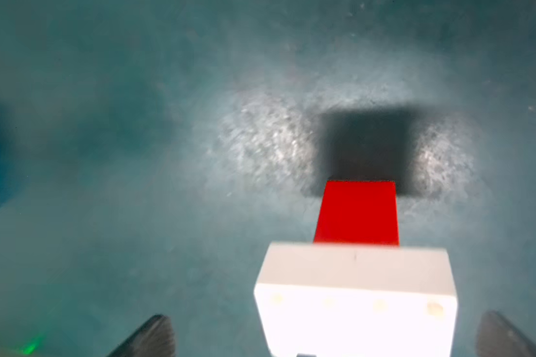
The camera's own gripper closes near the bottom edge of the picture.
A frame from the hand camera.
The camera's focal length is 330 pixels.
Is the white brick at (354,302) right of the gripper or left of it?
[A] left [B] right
[B]

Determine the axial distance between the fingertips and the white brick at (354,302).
12mm.

